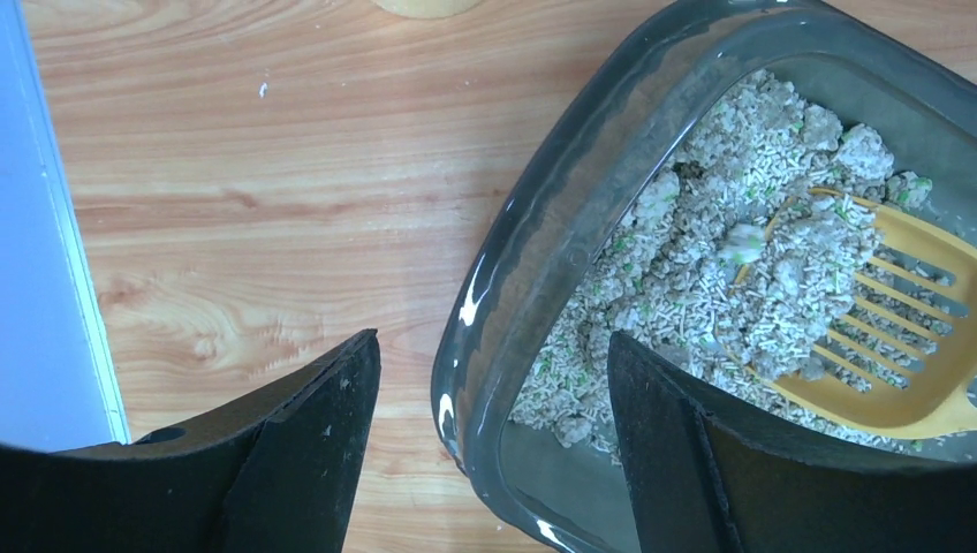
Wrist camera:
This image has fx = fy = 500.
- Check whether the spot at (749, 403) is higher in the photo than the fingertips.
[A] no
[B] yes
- [A] no
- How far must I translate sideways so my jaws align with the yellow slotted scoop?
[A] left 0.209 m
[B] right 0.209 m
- [B] right 0.209 m
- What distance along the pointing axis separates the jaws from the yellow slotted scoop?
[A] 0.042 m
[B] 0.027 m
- [B] 0.027 m
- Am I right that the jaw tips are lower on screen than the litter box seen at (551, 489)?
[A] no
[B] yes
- [A] no
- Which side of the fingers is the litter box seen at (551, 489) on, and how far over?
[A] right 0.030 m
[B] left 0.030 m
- [A] right 0.030 m
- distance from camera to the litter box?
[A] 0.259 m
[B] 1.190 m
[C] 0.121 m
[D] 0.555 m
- [A] 0.259 m
